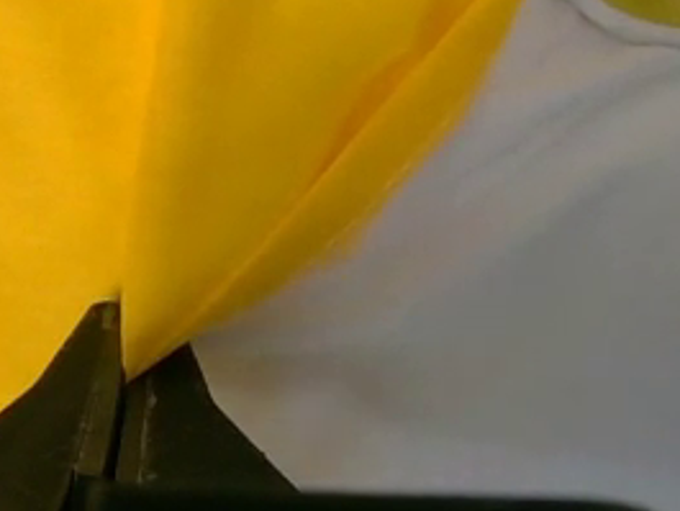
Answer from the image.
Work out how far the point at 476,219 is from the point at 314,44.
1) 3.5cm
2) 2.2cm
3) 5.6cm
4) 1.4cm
1) 3.5cm
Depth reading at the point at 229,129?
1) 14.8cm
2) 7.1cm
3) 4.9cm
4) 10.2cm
1) 14.8cm
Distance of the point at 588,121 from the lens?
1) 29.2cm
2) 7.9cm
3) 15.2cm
3) 15.2cm
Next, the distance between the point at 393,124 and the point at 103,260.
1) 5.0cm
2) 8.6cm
1) 5.0cm
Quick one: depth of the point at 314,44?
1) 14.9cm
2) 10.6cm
1) 14.9cm
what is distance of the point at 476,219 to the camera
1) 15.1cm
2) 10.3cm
1) 15.1cm
